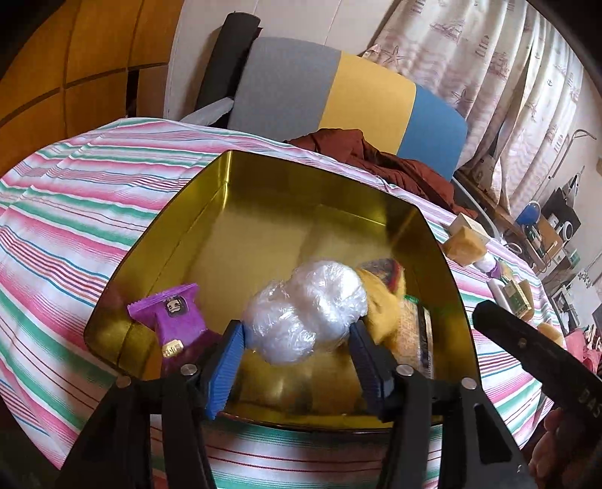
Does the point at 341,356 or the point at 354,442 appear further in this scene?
the point at 341,356

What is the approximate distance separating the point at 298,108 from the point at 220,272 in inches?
34.65

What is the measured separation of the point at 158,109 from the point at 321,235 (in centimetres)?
131.0

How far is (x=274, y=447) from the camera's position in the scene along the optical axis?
0.114m

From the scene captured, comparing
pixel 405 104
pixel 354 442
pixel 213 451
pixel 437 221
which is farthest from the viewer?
pixel 405 104

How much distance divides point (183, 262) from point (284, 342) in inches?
5.34

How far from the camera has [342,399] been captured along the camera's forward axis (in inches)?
5.80

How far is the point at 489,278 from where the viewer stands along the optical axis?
0.354 meters

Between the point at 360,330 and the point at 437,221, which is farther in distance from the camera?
the point at 437,221

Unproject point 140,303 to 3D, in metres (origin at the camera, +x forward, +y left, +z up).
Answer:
(0.128, 0.103, -0.027)

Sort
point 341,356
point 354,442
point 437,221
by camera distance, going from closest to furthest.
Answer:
1. point 354,442
2. point 341,356
3. point 437,221

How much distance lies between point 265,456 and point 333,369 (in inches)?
3.32

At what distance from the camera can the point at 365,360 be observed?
8.4 centimetres

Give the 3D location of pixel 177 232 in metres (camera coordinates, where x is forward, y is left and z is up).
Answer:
(0.193, 0.110, 0.029)

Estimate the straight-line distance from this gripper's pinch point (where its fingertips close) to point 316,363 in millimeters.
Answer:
55

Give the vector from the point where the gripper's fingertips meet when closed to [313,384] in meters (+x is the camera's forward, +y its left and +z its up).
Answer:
(0.021, -0.013, -0.053)

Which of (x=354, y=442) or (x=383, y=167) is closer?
(x=354, y=442)

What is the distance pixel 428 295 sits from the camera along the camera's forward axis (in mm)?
227

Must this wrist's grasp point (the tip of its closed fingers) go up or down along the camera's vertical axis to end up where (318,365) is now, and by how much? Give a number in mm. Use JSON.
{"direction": "down", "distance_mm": 42}

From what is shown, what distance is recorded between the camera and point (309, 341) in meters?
0.106

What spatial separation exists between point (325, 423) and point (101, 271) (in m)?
0.230

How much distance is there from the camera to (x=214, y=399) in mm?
67

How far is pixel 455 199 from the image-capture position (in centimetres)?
95.2

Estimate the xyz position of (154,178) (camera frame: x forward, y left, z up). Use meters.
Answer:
(0.270, 0.202, 0.121)

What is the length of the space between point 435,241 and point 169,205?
27.7 centimetres

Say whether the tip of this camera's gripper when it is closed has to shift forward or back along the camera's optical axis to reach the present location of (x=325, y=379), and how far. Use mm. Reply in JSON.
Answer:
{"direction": "forward", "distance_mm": 25}

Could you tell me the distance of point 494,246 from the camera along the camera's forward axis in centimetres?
50.2
